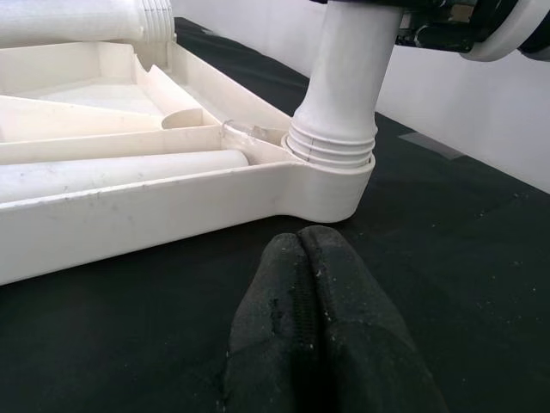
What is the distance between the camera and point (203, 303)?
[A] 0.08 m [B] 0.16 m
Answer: B
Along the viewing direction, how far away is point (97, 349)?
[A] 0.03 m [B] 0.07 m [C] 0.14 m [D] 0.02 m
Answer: C
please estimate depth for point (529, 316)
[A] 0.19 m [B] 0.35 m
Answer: A
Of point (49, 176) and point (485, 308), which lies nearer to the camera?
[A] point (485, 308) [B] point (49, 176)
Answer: B
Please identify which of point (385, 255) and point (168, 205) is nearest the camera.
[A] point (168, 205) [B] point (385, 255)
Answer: A
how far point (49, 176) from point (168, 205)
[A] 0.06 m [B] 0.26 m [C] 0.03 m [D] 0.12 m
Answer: A
